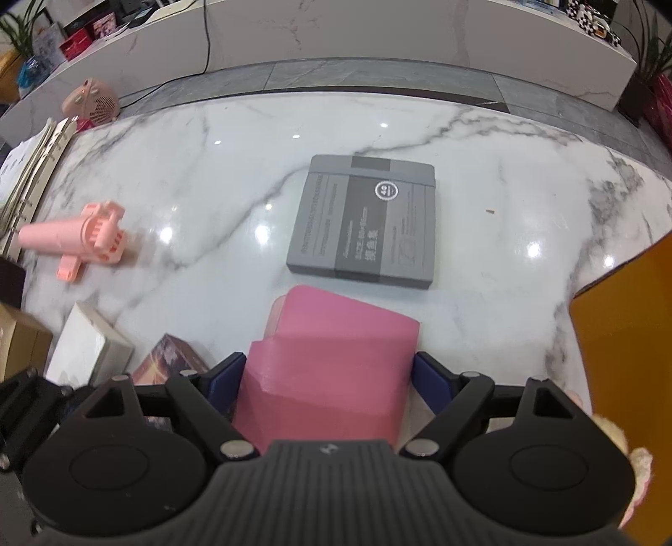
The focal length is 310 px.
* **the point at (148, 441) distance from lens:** 5.3cm
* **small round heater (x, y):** (92, 100)
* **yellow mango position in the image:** yellow mango not found
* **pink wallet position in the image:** (336, 357)
